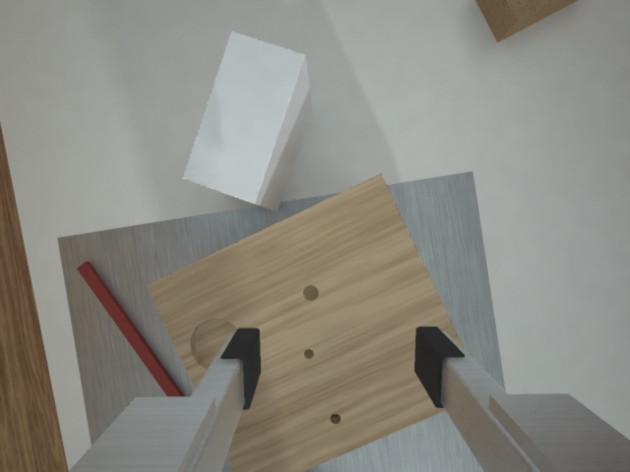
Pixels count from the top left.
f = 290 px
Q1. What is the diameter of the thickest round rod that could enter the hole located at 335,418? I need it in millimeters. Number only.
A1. 7

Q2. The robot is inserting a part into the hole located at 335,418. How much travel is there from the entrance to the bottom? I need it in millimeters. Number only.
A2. 6

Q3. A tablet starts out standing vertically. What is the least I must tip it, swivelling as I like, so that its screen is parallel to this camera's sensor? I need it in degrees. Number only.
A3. 87

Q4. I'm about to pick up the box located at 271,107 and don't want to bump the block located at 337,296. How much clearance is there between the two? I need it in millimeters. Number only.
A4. 16

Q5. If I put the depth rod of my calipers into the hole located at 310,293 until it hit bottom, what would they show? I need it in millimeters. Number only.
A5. 4

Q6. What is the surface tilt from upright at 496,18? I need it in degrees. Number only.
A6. 0

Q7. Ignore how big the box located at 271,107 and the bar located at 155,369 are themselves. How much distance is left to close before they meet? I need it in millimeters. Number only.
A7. 137

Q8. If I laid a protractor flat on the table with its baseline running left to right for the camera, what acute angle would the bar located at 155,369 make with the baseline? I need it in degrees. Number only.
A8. 54

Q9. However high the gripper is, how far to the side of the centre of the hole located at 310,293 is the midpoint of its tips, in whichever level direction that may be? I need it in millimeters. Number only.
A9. 21

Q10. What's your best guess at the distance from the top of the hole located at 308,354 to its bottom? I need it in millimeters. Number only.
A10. 4

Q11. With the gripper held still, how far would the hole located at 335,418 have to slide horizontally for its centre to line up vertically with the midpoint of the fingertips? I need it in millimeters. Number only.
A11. 64

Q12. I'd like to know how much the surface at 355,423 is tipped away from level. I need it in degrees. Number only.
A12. 0

